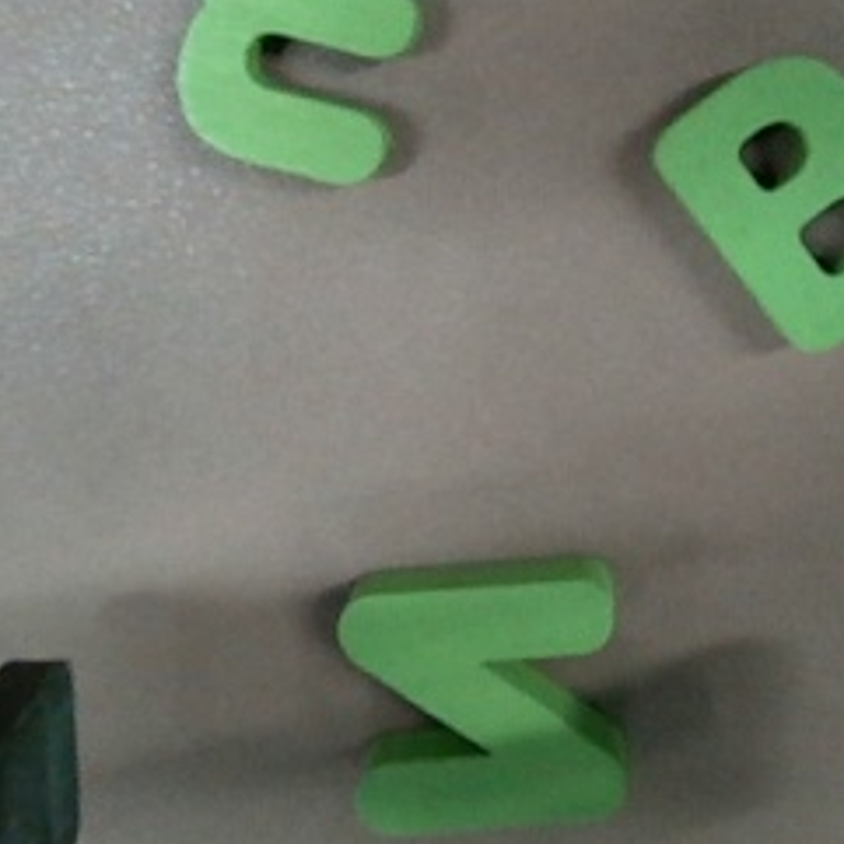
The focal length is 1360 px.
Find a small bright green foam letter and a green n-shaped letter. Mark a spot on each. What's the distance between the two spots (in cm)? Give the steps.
Small bright green foam letter: pixel (796, 103), depth ≈ 15.0 cm
Green n-shaped letter: pixel (523, 754), depth ≈ 15.8 cm
Difference in the image plane ≈ 8.1 cm
Depth difference = 15.8 - 15.0 = 0.8 cm
Distance = √(difference in the image plane² + depth difference²) = √(8.1² + 0.8²) = 8.1 cm
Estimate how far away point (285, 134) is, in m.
0.150
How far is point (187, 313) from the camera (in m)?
0.159
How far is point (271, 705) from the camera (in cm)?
16.4
